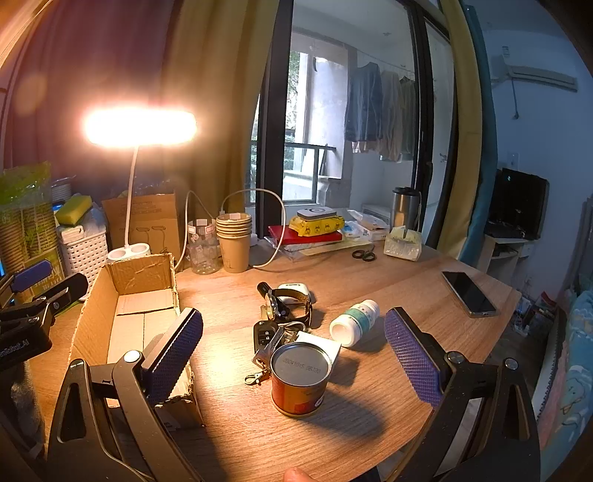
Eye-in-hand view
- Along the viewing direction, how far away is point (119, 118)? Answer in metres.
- 0.189 m.
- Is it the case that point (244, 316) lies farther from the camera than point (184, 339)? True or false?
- True.
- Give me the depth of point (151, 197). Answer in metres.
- 0.361 m.
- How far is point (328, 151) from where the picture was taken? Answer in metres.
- 2.400 m.
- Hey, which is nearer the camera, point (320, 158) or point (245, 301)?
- Point (245, 301).
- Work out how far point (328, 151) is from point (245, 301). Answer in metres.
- 2.366 m.
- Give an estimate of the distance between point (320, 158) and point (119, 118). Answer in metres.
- 2.454 m.
